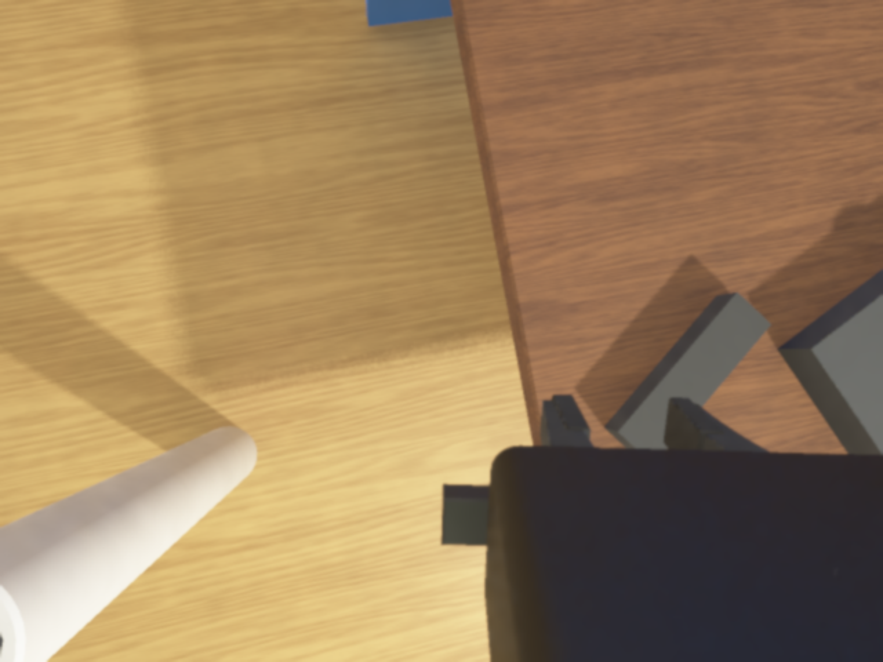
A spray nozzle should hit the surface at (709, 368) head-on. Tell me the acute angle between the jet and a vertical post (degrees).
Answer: Approx. 0 degrees.
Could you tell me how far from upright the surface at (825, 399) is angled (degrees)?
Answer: Approx. 0 degrees.
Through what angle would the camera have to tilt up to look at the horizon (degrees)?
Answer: Approx. 84 degrees.
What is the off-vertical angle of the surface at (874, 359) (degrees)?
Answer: Approx. 90 degrees.
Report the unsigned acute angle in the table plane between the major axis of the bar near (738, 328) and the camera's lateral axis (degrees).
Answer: Approx. 48 degrees.
